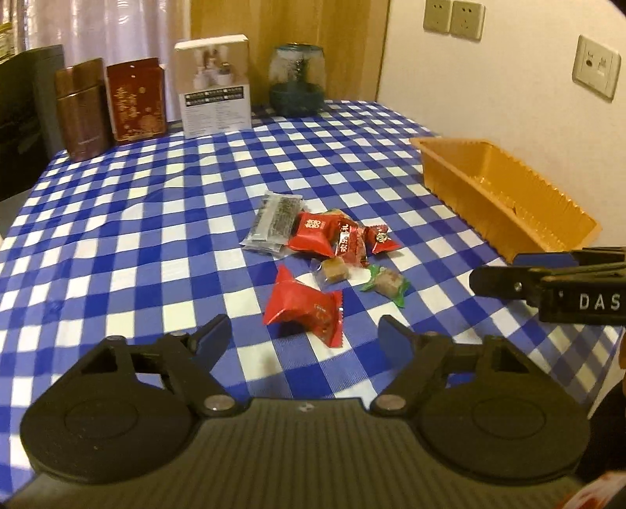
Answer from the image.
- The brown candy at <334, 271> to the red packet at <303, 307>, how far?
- 2.6 inches
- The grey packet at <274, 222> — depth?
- 11.4 inches
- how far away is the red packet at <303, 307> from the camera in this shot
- 7.9 inches
